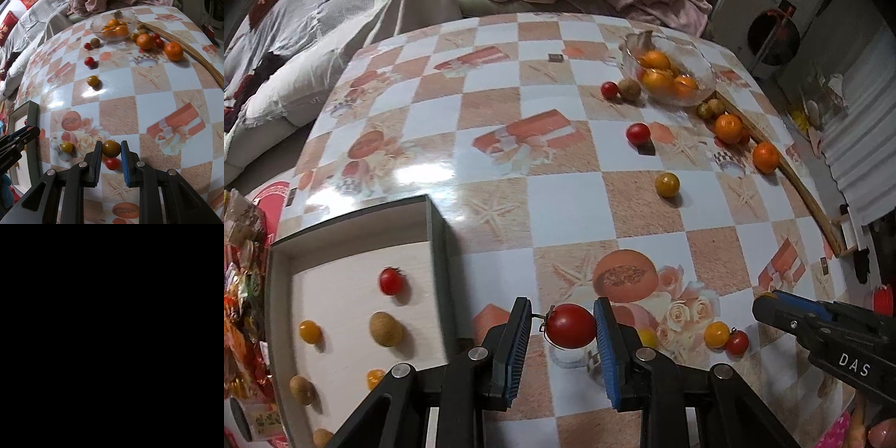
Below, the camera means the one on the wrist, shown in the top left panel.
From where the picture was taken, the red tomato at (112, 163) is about 14.0 cm away.
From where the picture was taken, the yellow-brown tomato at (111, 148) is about 10.9 cm away.
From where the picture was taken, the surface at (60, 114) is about 21.7 cm away.
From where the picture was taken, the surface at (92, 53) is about 23.9 cm away.
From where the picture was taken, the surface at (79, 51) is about 26.0 cm away.
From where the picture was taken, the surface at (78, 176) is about 5.8 cm away.
